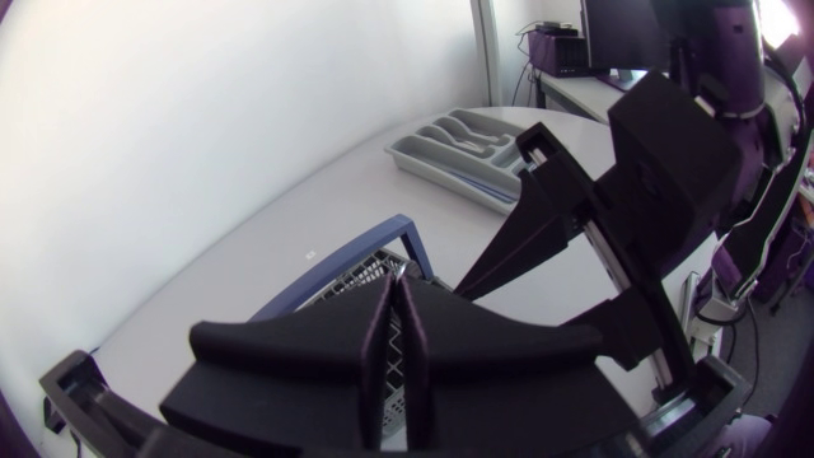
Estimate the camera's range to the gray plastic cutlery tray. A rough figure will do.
About 66 centimeters from the camera.
